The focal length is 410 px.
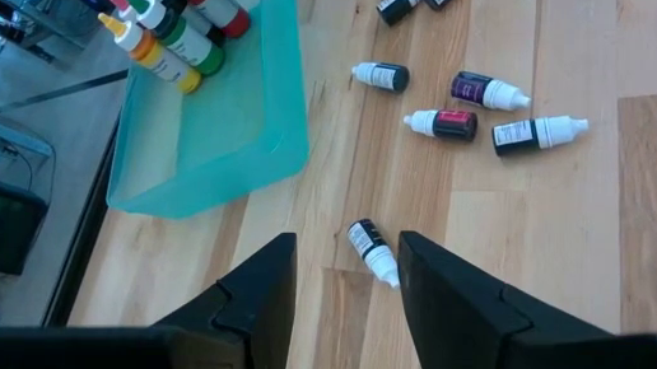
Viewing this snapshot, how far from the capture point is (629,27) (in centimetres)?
24.6

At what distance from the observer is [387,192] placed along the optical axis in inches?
11.46

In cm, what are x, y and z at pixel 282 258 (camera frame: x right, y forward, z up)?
(-1.0, 8.7, -1.6)

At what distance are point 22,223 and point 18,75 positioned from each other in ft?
6.947

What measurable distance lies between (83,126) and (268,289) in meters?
2.959

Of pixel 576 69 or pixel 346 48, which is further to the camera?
pixel 346 48

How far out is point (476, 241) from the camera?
0.248 m

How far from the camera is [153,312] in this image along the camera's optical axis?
1.224 feet

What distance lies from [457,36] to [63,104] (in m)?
3.280

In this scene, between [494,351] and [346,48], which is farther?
[346,48]

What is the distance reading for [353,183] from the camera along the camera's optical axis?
1.015 ft

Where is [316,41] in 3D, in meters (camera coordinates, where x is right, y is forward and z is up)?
(-0.012, 0.388, 0.135)

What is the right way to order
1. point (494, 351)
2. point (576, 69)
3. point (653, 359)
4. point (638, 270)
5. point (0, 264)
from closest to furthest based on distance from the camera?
point (653, 359) → point (494, 351) → point (638, 270) → point (576, 69) → point (0, 264)

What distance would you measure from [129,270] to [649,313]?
41.7 centimetres

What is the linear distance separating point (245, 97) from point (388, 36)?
15.7 cm

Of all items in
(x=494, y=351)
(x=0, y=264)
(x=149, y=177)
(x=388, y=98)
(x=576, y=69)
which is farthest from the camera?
(x=0, y=264)

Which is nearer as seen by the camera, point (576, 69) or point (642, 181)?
point (642, 181)

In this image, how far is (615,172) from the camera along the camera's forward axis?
223 mm

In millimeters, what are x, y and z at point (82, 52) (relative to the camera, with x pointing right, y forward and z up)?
(-1875, 3031, 1002)

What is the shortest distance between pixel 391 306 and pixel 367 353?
0.107 ft

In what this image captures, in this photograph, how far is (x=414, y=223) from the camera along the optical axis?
10.73 inches

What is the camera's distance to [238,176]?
0.327m

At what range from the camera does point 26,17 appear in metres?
2.968
